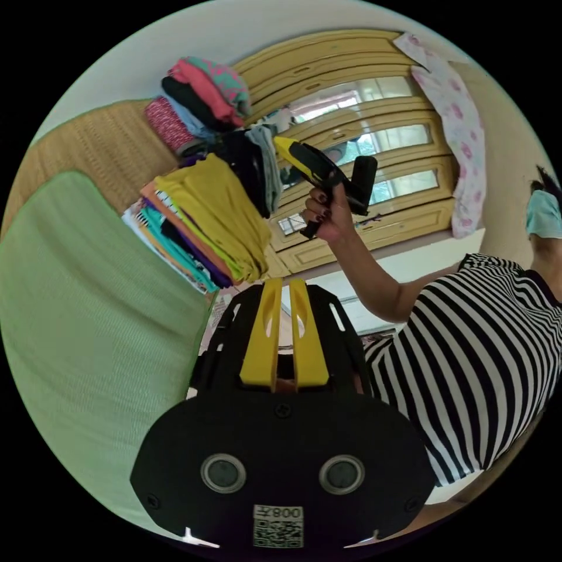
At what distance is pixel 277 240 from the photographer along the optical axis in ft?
4.83

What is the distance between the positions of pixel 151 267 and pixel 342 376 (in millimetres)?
387

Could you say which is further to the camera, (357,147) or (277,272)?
(277,272)

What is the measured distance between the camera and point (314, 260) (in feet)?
5.20

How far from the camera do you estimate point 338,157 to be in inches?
35.03

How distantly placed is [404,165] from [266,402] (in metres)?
1.47

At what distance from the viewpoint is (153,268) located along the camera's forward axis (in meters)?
0.29

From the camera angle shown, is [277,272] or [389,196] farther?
[277,272]

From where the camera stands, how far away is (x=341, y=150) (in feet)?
2.78

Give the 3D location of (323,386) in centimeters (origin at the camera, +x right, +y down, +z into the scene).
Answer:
(1.7, 4.3, 6.1)

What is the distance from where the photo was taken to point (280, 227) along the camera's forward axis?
4.523 feet

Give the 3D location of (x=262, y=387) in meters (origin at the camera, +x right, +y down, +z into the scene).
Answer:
(-0.009, 0.042, 0.061)

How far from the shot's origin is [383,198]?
1036 millimetres

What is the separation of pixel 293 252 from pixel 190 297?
49.36 inches

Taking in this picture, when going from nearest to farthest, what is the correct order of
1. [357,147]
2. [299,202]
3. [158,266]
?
[158,266] → [357,147] → [299,202]

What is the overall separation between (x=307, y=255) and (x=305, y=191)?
1.988 ft

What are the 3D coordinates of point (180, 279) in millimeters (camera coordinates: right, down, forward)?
(-248, -14, 353)

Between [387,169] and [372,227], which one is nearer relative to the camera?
[387,169]

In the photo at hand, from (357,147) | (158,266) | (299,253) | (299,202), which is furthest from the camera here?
(299,253)

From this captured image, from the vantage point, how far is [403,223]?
1.14m

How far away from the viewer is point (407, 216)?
3.517ft

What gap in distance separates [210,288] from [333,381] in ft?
1.31

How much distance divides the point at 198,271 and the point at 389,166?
53.05 inches
